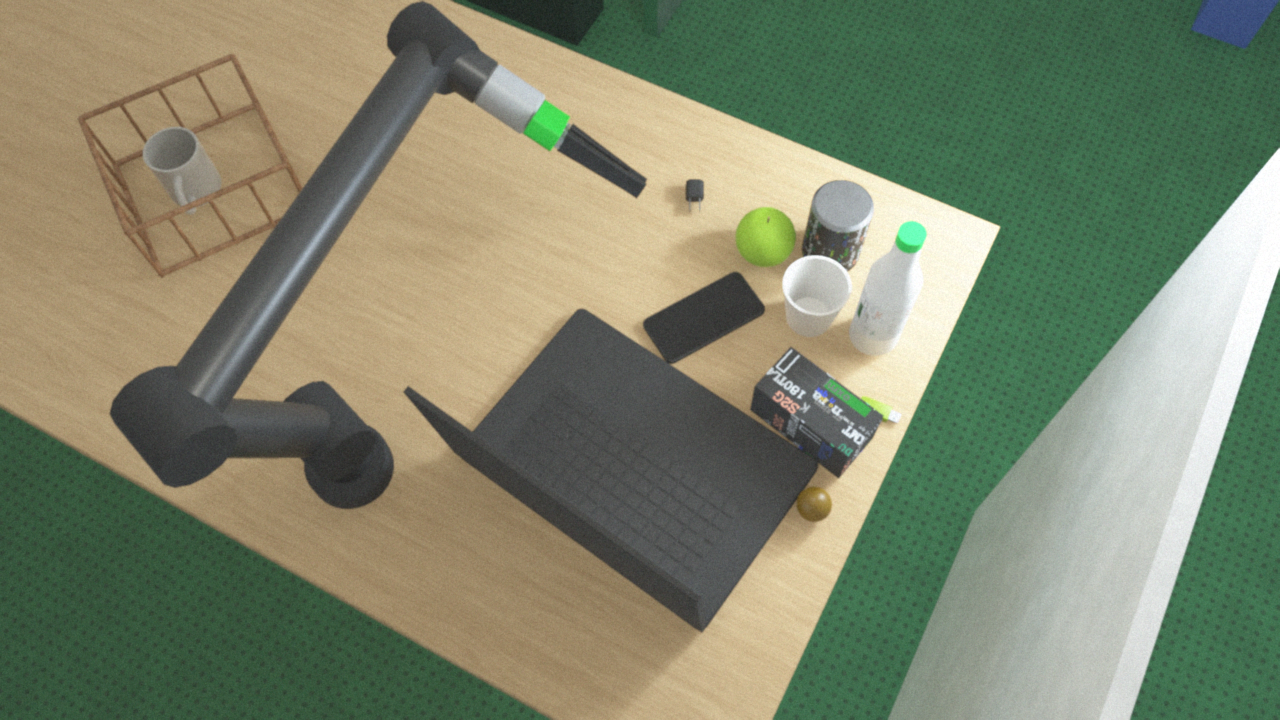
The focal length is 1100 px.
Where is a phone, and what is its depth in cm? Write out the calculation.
Pixel: (703, 317)
Endpoints: (654, 344), (752, 290)
Apparent size = sqrt((752 - 654)**2 + (344 - 290)**2) = 112 px
Physical size ~ 14.2 cm
Distance = focal length * physical size / apparent size = 1100 * 14.2 / 112 = 139.5 cm
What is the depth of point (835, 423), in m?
1.222
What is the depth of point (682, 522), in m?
1.236
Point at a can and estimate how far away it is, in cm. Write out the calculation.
Pixel: (838, 222)
Endpoints: (826, 257), (850, 181)
Apparent size = sqrt((850 - 826)**2 + (257 - 181)**2) = 80 px
Physical size ~ 9.5 cm
Distance = focal length * physical size / apparent size = 1100 * 9.5 / 80 = 130.6 cm
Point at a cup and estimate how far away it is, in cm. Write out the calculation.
Pixel: (814, 294)
Endpoints: (789, 325), (834, 261)
Apparent size = sqrt((834 - 789)**2 + (325 - 261)**2) = 78 px
Physical size ~ 9.3 cm
Distance = focal length * physical size / apparent size = 1100 * 9.3 / 78 = 131.2 cm
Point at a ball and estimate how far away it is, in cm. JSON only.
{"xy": [814, 504], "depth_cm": 121.5}
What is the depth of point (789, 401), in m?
1.235
